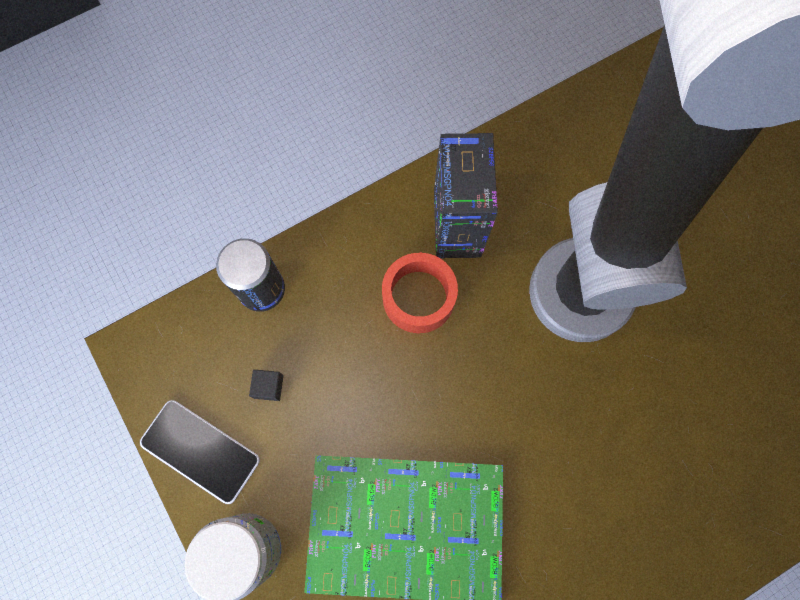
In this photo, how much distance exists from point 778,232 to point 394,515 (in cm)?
66.8

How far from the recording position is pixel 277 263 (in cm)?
95.8

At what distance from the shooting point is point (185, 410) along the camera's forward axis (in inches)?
35.34

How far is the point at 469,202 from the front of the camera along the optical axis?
798 mm

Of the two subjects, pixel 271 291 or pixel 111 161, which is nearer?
pixel 271 291

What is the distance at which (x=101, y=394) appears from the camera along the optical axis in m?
1.58

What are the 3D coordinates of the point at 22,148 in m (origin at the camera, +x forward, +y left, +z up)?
(1.741, 0.966, 0.388)

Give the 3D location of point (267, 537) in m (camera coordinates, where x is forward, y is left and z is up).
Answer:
(0.793, 0.154, -0.277)

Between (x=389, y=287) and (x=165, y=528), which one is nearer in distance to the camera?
(x=389, y=287)

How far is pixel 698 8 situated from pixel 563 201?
2.216 ft

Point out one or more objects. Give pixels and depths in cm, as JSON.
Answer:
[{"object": "can", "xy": [250, 274], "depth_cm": 82.6}, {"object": "book", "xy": [405, 529], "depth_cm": 85.6}]

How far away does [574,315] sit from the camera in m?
0.90

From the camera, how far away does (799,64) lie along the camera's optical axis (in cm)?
31.3

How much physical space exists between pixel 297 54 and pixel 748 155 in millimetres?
1212

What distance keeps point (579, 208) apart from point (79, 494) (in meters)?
1.32

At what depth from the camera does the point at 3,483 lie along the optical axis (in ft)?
5.03

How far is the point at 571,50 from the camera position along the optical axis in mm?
1813

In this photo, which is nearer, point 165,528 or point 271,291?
point 271,291
